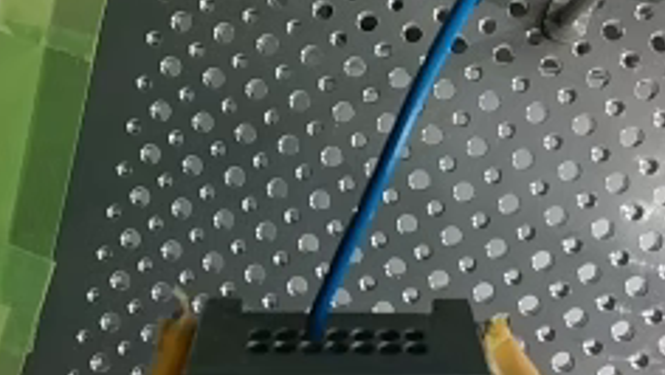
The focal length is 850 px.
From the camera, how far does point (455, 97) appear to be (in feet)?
1.203

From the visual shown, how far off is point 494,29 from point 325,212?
0.107 m

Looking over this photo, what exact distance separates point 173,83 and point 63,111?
2.08 inches

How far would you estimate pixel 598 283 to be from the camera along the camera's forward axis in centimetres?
36.3

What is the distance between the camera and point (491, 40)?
36.4 centimetres

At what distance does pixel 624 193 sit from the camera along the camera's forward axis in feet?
1.183

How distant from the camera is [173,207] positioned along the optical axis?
0.383 metres

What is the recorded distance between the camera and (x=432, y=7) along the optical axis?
36.6 cm

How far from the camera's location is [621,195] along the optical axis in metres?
0.361

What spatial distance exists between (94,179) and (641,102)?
24.1 cm

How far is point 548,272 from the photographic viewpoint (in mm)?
365

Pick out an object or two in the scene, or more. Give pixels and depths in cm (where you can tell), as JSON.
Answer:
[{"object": "black connector", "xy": [336, 362]}, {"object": "green tape", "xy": [26, 80], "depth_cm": 38.7}]

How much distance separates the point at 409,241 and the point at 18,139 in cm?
18.4

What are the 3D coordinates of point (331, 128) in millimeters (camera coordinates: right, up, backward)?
(-1, 26, -373)

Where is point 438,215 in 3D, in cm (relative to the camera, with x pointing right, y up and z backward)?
(4.6, -1.2, -37.0)
